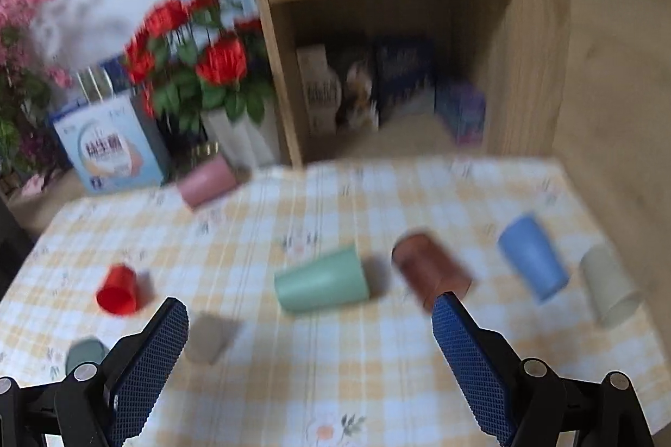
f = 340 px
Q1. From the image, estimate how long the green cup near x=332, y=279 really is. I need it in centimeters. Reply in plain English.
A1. Somewhere around 10.4 cm.

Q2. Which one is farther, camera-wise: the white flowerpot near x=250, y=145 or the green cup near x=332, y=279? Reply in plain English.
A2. The white flowerpot is deeper.

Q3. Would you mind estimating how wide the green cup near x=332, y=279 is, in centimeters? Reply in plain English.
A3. Probably around 6.0 cm.

